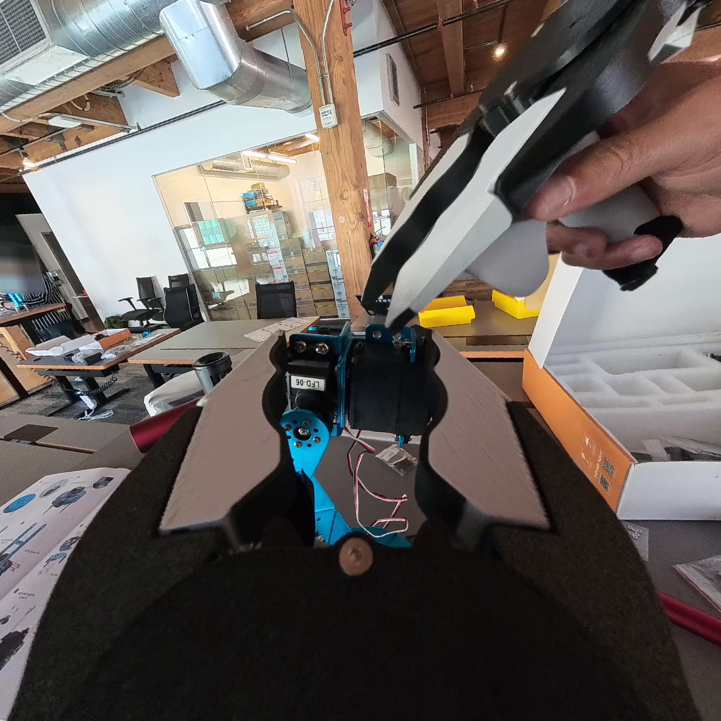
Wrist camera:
Please determine how far apart the spot at (378, 106) and the spot at (475, 40) are.
(A) 2.59 meters
(B) 1.53 meters
(C) 4.38 meters
(D) 0.91 meters
(A) 2.59 meters
Can you tell how far the spot at (411, 418) is from the camera?
(A) 0.14 meters
(B) 0.07 meters
(A) 0.14 meters
Report the depth value at the spot at (475, 40).
(A) 1.01 meters
(B) 9.15 meters
(C) 4.39 meters
(D) 2.10 meters
(C) 4.39 meters
